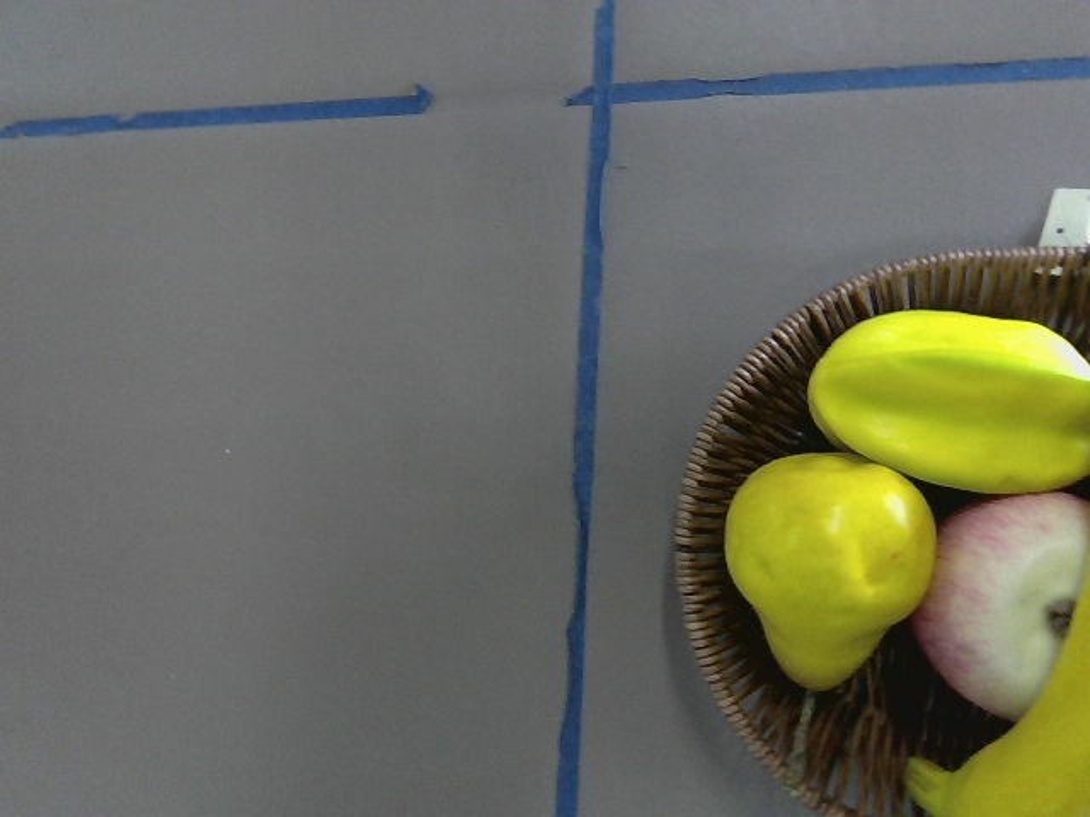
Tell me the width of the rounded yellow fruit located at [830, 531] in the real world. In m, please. 0.070 meters.
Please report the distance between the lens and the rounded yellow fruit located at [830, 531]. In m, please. 0.265 meters.
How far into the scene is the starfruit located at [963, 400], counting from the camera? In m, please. 0.275 meters.
